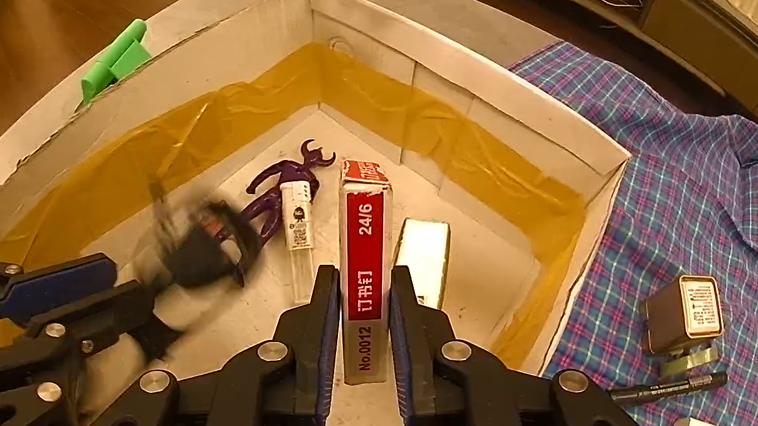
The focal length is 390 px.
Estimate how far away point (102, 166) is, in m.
0.18
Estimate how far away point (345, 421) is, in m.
0.19
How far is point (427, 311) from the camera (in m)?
0.10
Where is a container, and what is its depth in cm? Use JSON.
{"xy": [487, 90], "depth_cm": 18.8}
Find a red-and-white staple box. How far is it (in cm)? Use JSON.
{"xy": [364, 253], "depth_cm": 10.4}
